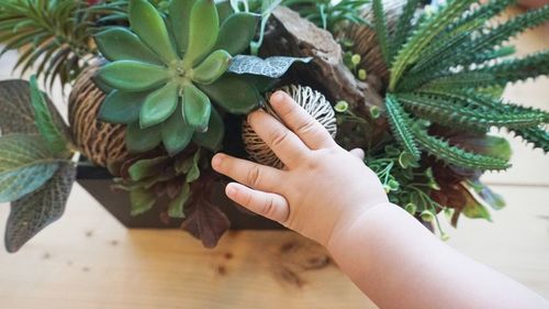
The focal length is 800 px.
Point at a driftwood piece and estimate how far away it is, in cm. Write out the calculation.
Location: (323, 63)
Edges: (270, 21), (382, 107)
Size in pixels = √((382 − 270)² + (107 − 21)²) = 141 px
True size ≈ 11.0 cm
Distance = focal length × true size / size in pixels = 800 × 11.0 / 141 = 62.4 cm
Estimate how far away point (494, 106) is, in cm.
63.8
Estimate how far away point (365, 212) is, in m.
0.556
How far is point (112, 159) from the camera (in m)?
0.649
